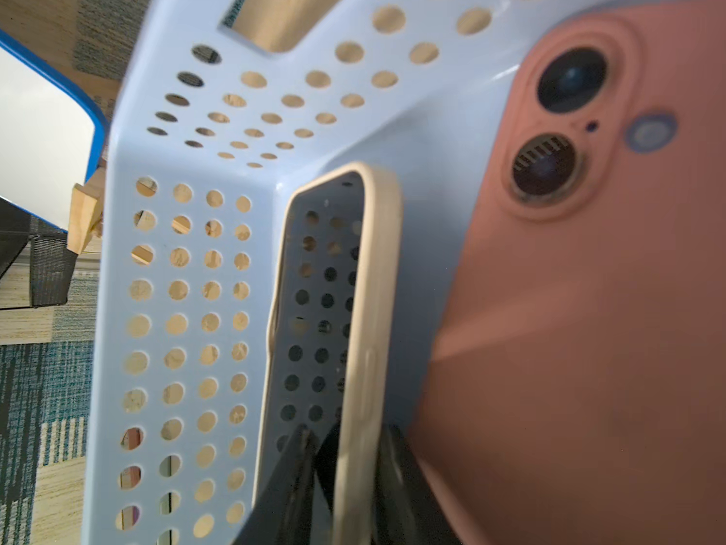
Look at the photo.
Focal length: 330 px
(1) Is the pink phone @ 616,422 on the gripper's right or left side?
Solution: My answer: right.
